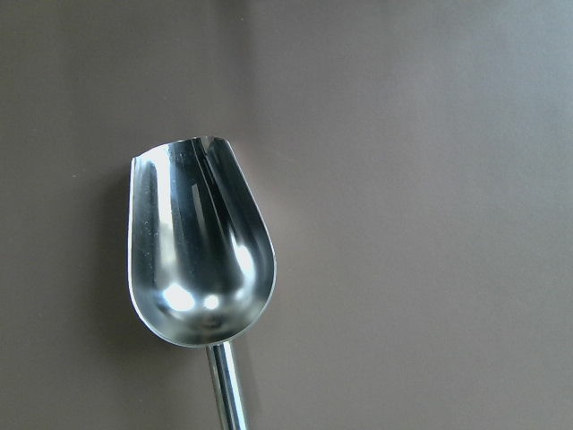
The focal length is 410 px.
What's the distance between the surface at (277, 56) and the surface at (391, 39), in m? 0.089 meters
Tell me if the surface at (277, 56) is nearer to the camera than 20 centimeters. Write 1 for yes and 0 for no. 0
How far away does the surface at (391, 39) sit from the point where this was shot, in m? 0.318 meters
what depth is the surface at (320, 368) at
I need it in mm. 316 millimeters
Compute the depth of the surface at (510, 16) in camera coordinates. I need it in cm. 32.0 centimeters
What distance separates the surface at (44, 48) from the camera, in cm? 31.1 centimeters
